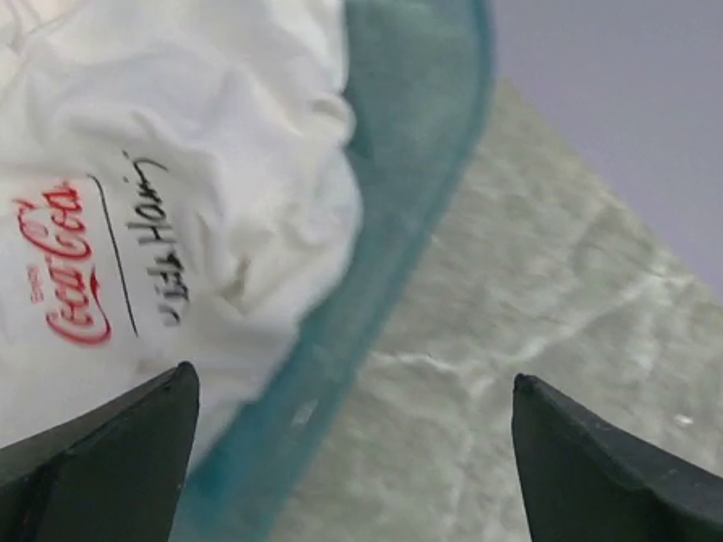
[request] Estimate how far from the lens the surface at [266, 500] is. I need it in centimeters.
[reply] Approximately 20.9 cm.
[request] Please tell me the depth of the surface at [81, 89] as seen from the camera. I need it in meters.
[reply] It's 0.196 m away.
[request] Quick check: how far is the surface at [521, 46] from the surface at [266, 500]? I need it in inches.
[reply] Roughly 10.4 in.
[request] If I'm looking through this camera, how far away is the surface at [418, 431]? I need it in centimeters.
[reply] 33.7 cm.
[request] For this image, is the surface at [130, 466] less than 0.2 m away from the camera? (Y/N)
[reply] Y
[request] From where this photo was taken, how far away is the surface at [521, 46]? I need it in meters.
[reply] That's 0.341 m.
